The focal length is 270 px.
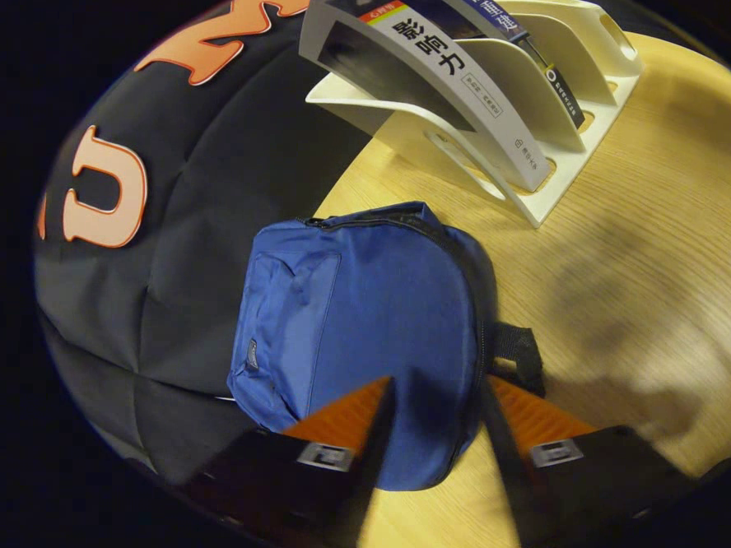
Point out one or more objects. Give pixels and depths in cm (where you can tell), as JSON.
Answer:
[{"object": "schoolbag", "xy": [371, 318], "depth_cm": 22.7}, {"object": "table", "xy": [682, 260]}, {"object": "bookshelf", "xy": [559, 103], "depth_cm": 10.7}]

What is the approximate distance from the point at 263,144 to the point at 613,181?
54.1cm

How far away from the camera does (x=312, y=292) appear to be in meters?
0.295

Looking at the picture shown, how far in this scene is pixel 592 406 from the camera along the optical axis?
0.325 feet

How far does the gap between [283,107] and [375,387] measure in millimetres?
528

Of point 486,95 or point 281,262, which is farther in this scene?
point 281,262

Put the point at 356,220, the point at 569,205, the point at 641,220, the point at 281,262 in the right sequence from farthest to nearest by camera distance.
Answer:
1. the point at 281,262
2. the point at 356,220
3. the point at 569,205
4. the point at 641,220

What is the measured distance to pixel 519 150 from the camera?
15.0 cm

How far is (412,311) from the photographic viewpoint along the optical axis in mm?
196

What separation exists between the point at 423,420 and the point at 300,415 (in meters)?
0.170

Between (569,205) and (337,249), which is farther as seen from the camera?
(337,249)

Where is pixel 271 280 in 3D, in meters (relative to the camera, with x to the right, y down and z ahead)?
(-0.139, 0.011, 0.368)

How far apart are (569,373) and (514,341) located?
0.048 m

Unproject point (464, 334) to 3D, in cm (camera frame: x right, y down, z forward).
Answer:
(6.3, 4.5, 15.8)

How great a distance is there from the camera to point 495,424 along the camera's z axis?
0.088 meters

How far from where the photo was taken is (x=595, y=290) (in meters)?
0.123

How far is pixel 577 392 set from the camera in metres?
0.111

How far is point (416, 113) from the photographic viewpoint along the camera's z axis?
10.3 centimetres
